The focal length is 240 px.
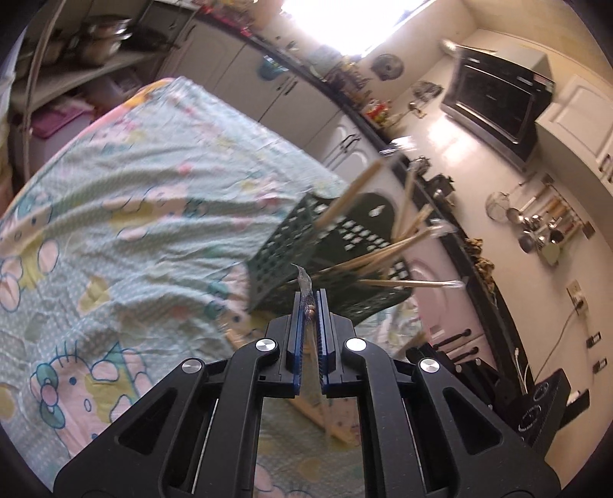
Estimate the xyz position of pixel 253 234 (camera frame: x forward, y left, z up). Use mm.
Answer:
(317, 71, 13)

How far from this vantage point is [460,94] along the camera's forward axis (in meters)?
1.15

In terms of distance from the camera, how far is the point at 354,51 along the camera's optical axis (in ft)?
5.15

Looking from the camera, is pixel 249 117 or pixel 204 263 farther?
pixel 249 117

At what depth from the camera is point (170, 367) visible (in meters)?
0.15

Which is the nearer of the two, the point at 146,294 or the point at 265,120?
the point at 146,294

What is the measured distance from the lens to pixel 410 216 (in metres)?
0.80

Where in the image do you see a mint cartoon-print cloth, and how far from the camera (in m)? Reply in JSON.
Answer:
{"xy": [126, 214], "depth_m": 0.194}

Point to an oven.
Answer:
(494, 104)

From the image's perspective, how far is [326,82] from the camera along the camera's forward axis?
1629 mm

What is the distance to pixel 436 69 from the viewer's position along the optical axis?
1.57 m

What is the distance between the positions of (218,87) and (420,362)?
1.71 m

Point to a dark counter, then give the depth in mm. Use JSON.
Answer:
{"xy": [383, 141], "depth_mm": 1038}

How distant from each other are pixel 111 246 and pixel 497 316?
74.2cm

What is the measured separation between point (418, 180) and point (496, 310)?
98.6 cm

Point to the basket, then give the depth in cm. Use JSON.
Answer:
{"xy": [283, 261], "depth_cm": 21.9}

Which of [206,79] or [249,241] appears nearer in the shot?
[249,241]

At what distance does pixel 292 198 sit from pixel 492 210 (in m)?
1.15

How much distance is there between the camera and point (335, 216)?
0.19 meters

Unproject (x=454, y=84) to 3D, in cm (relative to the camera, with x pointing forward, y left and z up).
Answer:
(119.2, -109.9, 118.4)

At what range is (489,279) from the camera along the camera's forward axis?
826 millimetres
